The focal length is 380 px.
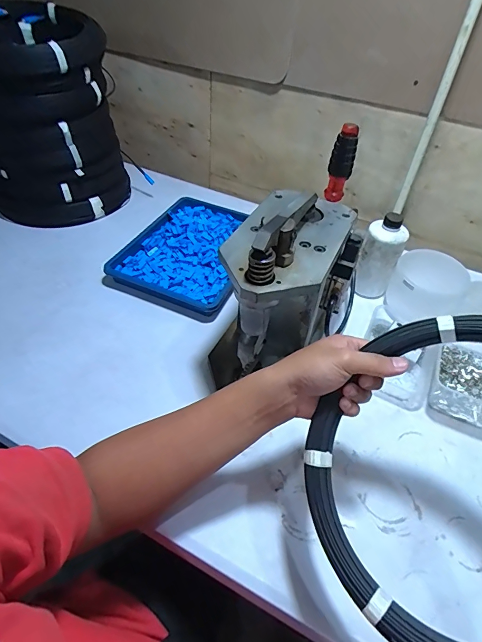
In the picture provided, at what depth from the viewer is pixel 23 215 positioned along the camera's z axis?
2.826 feet

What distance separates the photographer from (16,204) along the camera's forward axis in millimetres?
840

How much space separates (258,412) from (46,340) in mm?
413

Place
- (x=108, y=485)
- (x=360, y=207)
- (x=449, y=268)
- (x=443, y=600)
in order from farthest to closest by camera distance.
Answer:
(x=360, y=207) > (x=449, y=268) > (x=443, y=600) > (x=108, y=485)

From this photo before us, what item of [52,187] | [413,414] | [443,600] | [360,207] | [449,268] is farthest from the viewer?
[360,207]

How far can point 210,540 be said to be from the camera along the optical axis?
436mm

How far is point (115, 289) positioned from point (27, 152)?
0.29m

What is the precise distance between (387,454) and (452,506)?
94 millimetres

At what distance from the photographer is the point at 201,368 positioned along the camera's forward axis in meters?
0.61

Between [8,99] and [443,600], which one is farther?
[8,99]

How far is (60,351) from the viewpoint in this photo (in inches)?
23.77

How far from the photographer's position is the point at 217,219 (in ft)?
2.83

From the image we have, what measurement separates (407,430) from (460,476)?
0.08 metres

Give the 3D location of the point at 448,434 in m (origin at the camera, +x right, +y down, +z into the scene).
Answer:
(0.306, 0.168, 0.561)

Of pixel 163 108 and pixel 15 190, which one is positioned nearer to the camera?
pixel 15 190

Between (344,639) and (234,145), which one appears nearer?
(344,639)

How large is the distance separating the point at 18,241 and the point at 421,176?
0.89 meters

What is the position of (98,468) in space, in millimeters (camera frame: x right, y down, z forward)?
(-141, 146, 377)

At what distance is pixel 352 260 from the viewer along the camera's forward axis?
0.58 meters

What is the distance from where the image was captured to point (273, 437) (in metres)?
0.53

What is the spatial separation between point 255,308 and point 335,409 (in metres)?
0.14

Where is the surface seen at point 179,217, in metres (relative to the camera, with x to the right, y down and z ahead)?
(-0.138, -0.230, 0.845)

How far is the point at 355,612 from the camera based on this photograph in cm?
40.0
